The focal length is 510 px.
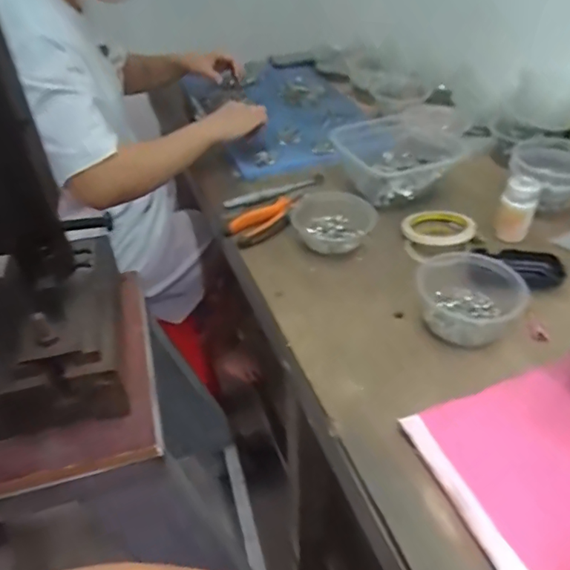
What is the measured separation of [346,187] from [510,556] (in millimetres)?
562

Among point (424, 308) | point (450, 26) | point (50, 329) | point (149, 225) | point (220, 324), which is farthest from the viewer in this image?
point (450, 26)

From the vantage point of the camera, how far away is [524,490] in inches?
17.01

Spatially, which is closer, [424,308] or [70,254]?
[70,254]

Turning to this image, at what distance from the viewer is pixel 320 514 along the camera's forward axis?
860 millimetres

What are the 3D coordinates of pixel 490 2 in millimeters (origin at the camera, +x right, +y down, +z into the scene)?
(569, -780, 1404)

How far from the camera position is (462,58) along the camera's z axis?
4.863 feet

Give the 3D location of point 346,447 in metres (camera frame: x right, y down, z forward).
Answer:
(0.059, 0.157, 0.492)

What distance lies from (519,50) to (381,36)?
0.421 m

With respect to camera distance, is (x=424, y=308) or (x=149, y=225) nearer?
(x=424, y=308)

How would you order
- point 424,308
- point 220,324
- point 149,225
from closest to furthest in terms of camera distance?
point 424,308
point 149,225
point 220,324

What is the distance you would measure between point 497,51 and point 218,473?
1.396 metres

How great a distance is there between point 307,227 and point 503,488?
41.1 centimetres

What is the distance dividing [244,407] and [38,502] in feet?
2.660

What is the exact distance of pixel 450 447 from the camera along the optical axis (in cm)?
46.1

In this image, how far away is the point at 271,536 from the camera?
106.6 centimetres

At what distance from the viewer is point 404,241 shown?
0.712 meters

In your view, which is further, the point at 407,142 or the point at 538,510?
the point at 407,142

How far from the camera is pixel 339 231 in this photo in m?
0.699

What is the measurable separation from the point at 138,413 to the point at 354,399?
0.233 m

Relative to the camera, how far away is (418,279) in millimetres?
594

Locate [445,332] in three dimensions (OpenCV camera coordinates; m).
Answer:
(0.181, 0.054, 0.573)

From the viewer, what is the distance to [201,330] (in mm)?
1296
